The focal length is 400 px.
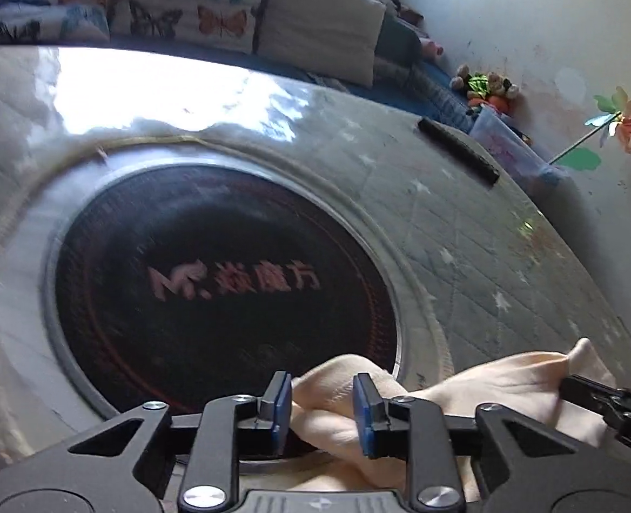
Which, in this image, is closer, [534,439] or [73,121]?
[534,439]

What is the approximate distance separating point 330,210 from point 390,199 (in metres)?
0.089

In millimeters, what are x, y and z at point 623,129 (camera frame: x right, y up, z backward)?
(1214, 532, -1185)

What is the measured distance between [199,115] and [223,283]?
0.667ft

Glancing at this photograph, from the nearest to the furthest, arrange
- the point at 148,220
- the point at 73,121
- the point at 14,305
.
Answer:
the point at 14,305 → the point at 148,220 → the point at 73,121

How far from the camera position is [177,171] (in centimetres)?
29.3

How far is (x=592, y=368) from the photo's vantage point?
0.349 m

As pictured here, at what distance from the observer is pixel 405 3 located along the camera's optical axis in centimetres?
233.3

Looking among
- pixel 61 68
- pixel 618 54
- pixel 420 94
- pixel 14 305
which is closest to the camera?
pixel 14 305

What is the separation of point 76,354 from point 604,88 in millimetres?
1998

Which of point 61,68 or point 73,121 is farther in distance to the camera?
point 61,68

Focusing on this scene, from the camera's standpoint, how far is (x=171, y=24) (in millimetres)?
1309

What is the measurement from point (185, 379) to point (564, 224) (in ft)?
5.863

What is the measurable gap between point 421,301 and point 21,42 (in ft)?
4.696

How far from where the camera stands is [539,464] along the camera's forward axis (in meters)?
0.061

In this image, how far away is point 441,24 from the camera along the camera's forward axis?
2103mm

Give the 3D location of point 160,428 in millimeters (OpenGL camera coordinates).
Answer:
(-36, -39, -80)

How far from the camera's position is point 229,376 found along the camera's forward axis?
7.83 inches

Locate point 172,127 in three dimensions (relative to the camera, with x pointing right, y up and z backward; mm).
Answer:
(-128, 116, -329)

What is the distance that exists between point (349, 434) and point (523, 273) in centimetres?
37.3

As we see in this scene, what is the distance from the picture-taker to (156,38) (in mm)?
1311

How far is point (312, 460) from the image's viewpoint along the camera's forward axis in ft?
0.544

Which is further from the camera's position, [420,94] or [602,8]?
[420,94]
